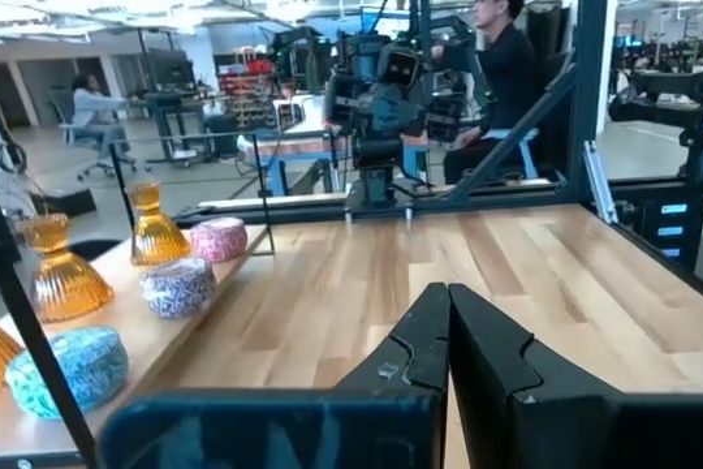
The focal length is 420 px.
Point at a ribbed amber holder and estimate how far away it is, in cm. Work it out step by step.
Pixel: (72, 292)
Endpoints: (46, 217), (79, 316)
Apparent span = sqrt((79 - 46)^2 + (316 - 217)^2) = 104 px
Real span ≈ 9.9 cm
Depth = focal length * real span / apparent span = 420 * 9.9 / 104 = 40.0 cm
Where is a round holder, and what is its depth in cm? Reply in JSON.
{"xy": [179, 284], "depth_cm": 38.2}
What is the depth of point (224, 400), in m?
0.04
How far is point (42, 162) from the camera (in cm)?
354.2
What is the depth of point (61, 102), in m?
3.53
